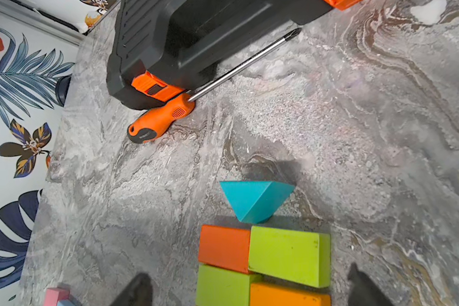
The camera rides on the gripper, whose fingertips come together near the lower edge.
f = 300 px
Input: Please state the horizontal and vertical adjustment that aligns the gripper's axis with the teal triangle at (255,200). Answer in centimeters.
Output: right: 0.1 cm, down: 6.0 cm
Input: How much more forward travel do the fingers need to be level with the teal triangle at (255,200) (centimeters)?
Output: 11.0 cm
